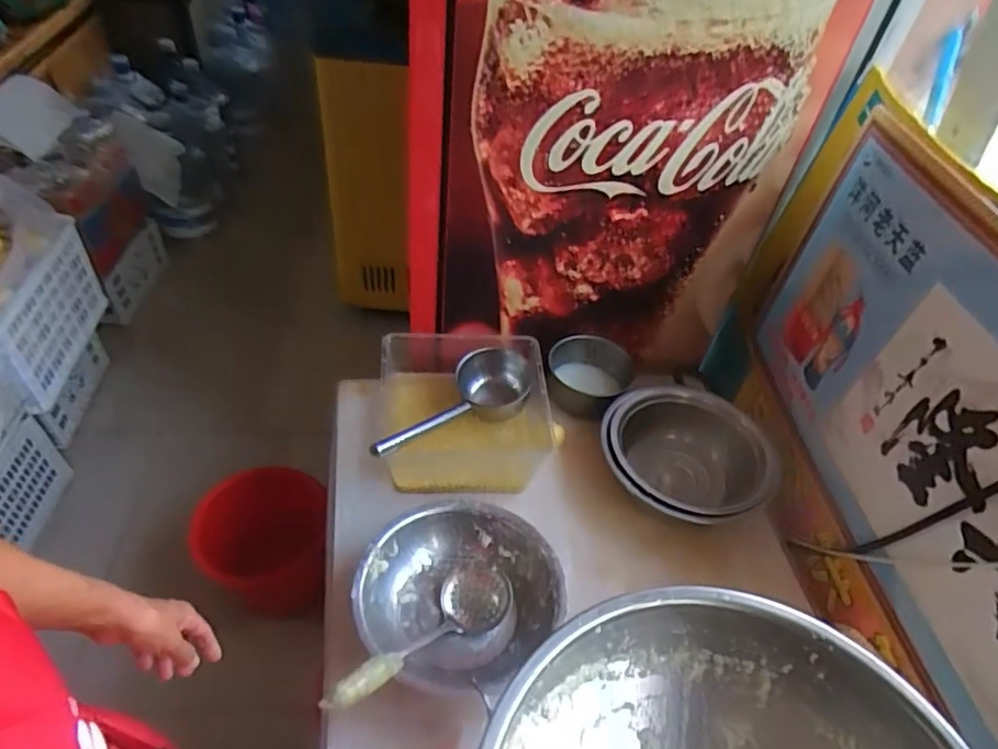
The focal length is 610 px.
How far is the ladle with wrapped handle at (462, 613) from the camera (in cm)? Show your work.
Opposite edges: (339, 711), (489, 566)
True span ~ 30.0 cm
Span in the image = sqrt((489 - 339)**2 + (711 - 566)**2) = 209 px
Depth = focal length * true span / span in the image = 610 * 30.0 / 209 = 87.6 cm
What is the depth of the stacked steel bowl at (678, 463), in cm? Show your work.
Opposite edges: (604, 454), (774, 454)
True span ~ 31.9 cm
Span in the image = 774 - 604 = 170 px
Depth = focal length * true span / span in the image = 610 * 31.9 / 170 = 114.5 cm
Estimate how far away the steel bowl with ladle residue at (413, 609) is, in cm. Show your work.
Opposite edges: (349, 597), (566, 597)
True span ~ 33.7 cm
Span in the image = 566 - 349 = 217 px
Depth = focal length * true span / span in the image = 610 * 33.7 / 217 = 94.7 cm
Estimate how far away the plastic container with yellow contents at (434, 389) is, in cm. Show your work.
Opposite edges: (383, 431), (562, 431)
True span ~ 34.2 cm
Span in the image = 562 - 383 = 179 px
Depth = focal length * true span / span in the image = 610 * 34.2 / 179 = 116.5 cm
